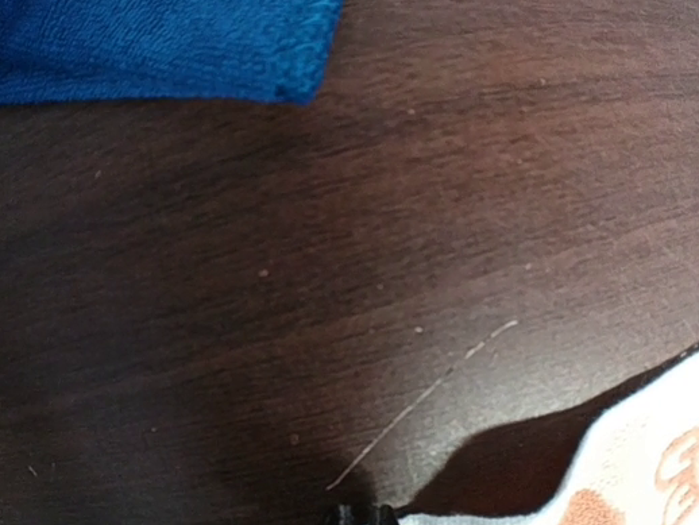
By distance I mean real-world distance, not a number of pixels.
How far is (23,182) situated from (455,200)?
3.55 inches

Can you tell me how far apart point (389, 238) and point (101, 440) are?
7.6 cm

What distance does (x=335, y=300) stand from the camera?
88mm

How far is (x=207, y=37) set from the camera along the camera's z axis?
0.218 feet

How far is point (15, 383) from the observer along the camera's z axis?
81 mm

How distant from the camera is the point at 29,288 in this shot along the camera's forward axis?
8.0 cm

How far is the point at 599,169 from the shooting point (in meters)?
0.092

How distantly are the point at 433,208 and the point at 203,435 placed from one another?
66 millimetres

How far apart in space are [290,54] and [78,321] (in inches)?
2.60

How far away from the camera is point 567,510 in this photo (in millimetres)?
96

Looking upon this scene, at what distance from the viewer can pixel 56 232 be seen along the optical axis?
0.262ft

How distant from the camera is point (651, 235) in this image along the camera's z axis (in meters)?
0.095

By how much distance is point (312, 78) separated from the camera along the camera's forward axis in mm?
69

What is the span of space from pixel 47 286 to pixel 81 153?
1.11 inches

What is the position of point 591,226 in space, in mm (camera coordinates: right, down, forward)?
(55, -9, 93)

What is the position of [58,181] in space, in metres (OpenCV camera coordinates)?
(-0.059, -0.017, 0.079)

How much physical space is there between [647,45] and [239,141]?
10.3 cm

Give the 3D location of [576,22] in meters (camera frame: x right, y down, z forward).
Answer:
(0.053, -0.058, 0.088)
